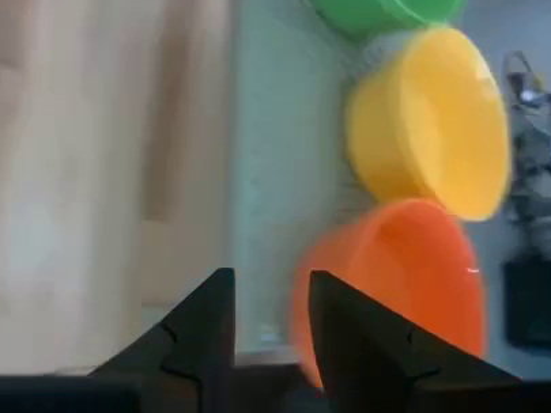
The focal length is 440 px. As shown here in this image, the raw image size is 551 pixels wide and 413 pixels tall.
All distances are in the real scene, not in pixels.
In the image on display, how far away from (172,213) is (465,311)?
215 mm

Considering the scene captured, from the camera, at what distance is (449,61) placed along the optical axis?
0.288 m

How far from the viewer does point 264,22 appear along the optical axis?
244 millimetres

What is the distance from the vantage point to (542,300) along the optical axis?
8.702 feet

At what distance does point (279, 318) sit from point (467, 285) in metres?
0.115

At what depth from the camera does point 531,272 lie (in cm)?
275.0

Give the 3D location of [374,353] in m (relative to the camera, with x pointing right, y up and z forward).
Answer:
(0.015, -0.023, 0.070)

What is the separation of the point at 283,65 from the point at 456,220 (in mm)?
130

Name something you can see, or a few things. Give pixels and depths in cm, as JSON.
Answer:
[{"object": "red-orange bowl", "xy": [391, 290], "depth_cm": 28.2}]

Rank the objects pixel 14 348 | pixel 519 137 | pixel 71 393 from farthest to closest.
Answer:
pixel 519 137
pixel 14 348
pixel 71 393

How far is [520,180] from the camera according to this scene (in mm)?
3077

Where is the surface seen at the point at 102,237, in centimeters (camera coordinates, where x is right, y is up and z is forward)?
(-12.4, -2.2, 30.5)

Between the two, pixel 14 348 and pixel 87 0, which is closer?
pixel 14 348

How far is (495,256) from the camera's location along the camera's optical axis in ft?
8.965

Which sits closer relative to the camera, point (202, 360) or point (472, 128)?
point (202, 360)

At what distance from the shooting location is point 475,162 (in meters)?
0.299

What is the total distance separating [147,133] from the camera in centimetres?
33.8

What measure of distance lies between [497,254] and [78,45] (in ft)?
9.402
